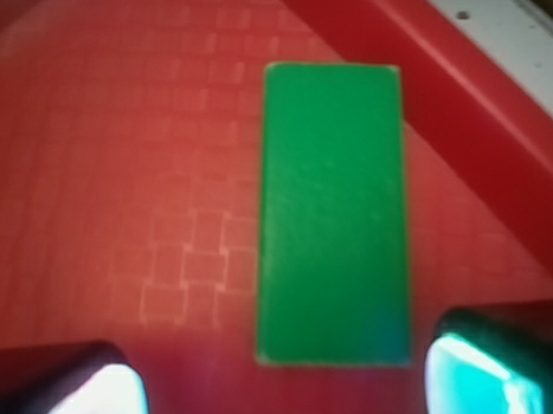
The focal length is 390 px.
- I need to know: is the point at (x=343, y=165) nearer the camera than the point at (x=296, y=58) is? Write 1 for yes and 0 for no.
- 1
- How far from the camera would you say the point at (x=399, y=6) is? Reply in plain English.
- The depth of the point at (x=399, y=6) is 3.3 inches.
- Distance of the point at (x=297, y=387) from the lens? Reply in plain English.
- The point at (x=297, y=387) is at a depth of 3.2 inches.
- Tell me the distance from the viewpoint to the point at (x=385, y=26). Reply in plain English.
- The range from the camera to the point at (x=385, y=26) is 3.4 inches.
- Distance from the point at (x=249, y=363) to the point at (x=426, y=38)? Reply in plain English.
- The estimated distance from the point at (x=249, y=363) to the point at (x=426, y=38) is 3.1 inches.
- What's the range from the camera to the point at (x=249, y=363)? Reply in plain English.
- The point at (x=249, y=363) is at a depth of 3.3 inches.
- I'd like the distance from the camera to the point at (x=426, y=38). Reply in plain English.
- In camera coordinates, the point at (x=426, y=38) has a depth of 3.2 inches.
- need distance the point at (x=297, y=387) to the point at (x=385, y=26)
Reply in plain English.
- The point at (x=297, y=387) and the point at (x=385, y=26) sit about 3.2 inches from each other.
